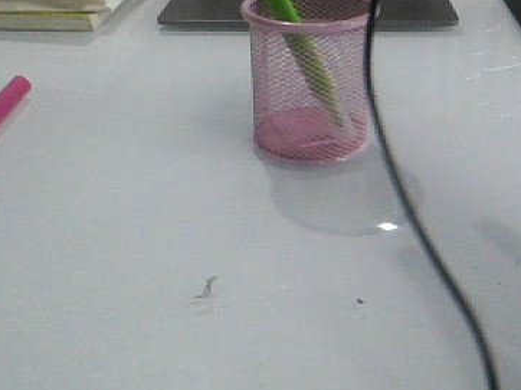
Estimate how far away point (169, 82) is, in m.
0.598
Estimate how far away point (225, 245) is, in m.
0.392
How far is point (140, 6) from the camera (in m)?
0.803
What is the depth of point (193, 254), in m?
0.384
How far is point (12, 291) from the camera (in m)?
0.357
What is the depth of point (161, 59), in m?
0.646
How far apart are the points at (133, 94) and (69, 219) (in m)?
0.178
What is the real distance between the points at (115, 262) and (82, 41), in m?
0.377
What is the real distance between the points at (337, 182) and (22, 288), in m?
0.193
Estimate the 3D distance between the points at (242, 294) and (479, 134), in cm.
22.9
